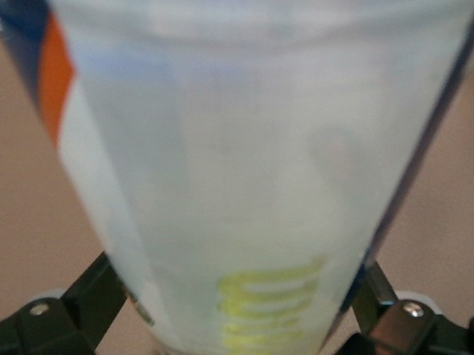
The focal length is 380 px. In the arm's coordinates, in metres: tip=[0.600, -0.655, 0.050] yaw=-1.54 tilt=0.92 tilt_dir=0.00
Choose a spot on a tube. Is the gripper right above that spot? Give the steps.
Tube: at (269, 132)
Where the gripper would land: (238, 268)
Error right in the picture ≈ 0.012 m
Error up in the picture ≈ 0.025 m
Picture right, in the arm's axes = (cos(yaw), sin(yaw)) = (cos(-1.54), sin(-1.54)) = (0.031, -1.000)
Picture up, in the arm's axes = (-sin(yaw), cos(yaw)) = (1.000, 0.031)
Move = error right · picture right + error up · picture up = 0.012 · (0.031, -1.000) + 0.025 · (1.000, 0.031) = (0.025, -0.011) m
Goal = tip + move = (0.600, -0.655) + (0.025, -0.011) = (0.625, -0.666) m
Distance to move = √(0.025² + (-0.011)²) = 0.027 m
Lined up (within 0.02 m)? 0.027 ≥ 0.02, so no
